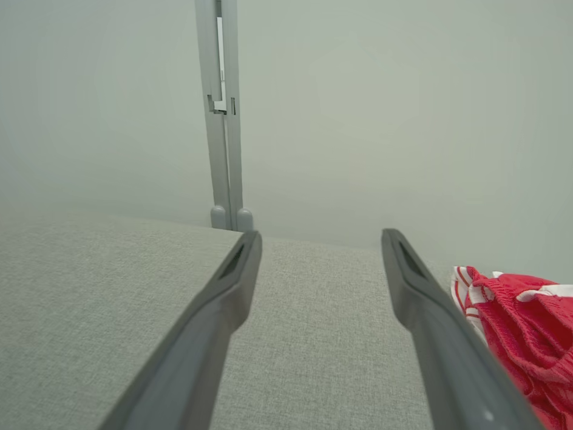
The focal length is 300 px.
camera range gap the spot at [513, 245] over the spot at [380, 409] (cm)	45.3
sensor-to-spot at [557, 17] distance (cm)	46.5
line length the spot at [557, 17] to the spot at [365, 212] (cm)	50.1
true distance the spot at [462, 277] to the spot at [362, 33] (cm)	46.2
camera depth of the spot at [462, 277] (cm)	32.0
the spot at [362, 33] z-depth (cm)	53.7
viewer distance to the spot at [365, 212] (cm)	70.0
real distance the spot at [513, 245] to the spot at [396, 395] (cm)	63.8
